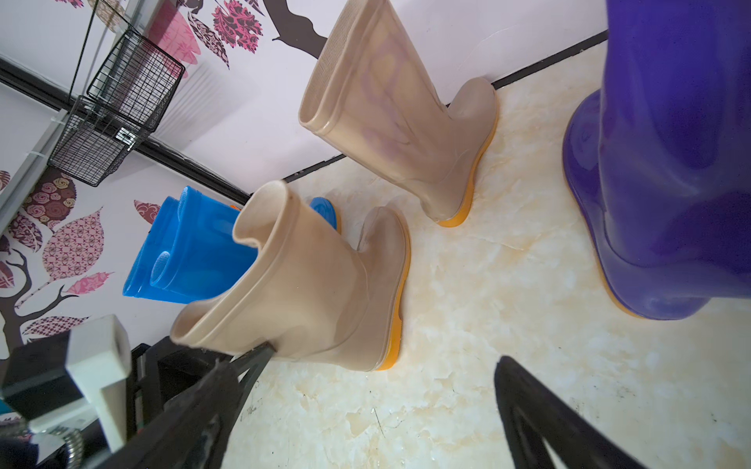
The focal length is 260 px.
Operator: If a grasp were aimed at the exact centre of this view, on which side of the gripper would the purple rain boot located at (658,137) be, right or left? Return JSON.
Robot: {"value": "right"}
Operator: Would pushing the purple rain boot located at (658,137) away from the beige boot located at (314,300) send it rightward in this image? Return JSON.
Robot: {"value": "yes"}
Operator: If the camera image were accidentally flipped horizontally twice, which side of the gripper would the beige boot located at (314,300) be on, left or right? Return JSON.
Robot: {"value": "left"}
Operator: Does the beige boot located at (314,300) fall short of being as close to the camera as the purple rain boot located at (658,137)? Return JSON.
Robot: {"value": "yes"}
